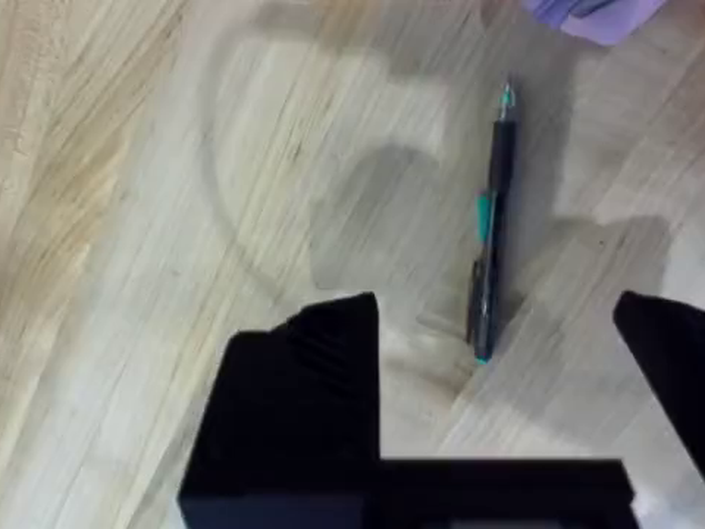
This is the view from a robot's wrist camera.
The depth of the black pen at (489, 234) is 27 centimetres.
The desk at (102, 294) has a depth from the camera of 33 centimetres.
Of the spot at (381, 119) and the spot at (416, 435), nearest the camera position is the spot at (381, 119).
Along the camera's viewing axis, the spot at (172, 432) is 35 centimetres out.
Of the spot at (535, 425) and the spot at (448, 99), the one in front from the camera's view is the spot at (448, 99).
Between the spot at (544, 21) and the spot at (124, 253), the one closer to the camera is the spot at (544, 21).
